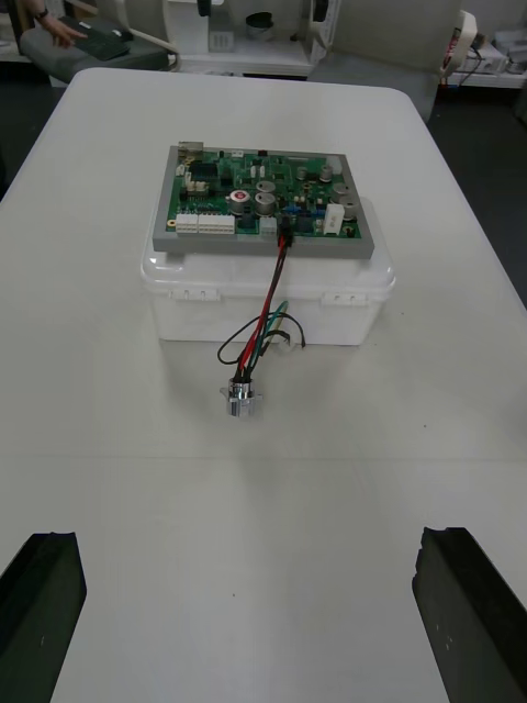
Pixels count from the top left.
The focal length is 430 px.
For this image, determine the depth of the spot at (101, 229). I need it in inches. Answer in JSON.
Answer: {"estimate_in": 23.7}
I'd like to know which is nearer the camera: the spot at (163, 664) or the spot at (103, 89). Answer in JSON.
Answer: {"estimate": "spot at (163, 664)"}
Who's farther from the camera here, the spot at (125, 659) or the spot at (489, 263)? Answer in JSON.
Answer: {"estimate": "spot at (489, 263)"}
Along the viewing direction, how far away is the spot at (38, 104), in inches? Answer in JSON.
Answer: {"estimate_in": 89.3}
